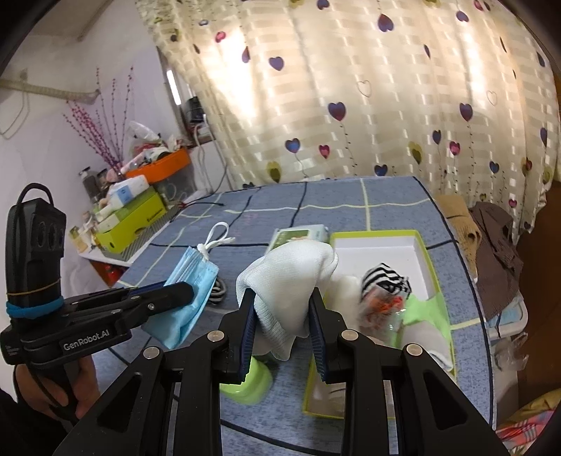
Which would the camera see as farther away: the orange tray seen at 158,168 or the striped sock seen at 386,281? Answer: the orange tray
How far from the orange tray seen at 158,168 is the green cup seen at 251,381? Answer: ~784mm
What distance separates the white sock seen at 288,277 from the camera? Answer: ~112mm
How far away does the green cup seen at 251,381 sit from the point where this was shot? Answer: ~169mm
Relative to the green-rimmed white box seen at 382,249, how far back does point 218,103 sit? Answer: ~253mm
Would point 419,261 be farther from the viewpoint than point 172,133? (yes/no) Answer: no
